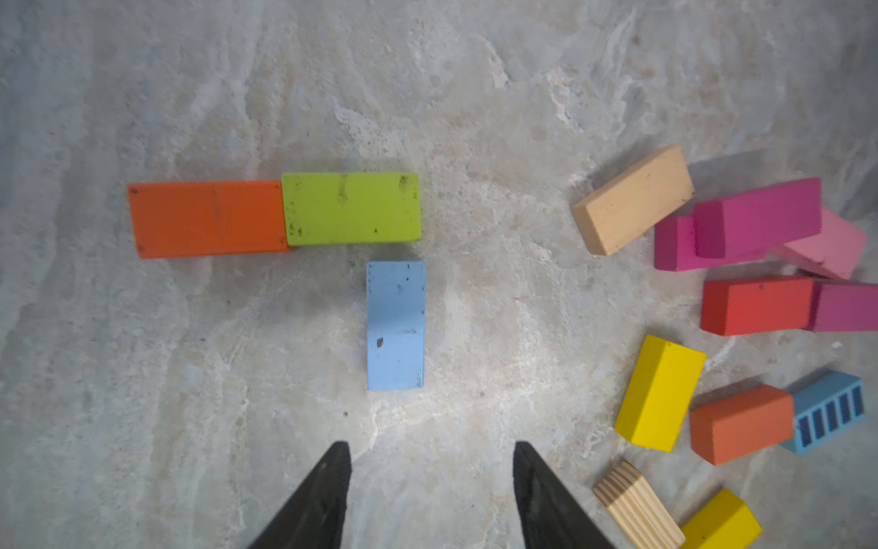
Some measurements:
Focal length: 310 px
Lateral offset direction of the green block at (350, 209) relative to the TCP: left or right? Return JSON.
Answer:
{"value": "left"}
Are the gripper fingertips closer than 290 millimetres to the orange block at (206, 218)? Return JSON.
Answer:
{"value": true}
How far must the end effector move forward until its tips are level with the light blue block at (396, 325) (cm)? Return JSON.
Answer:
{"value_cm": 6.2}
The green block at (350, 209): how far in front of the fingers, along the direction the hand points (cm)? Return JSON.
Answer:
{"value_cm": 7.6}
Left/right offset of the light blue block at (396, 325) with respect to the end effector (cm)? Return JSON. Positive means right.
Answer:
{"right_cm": -1.7}
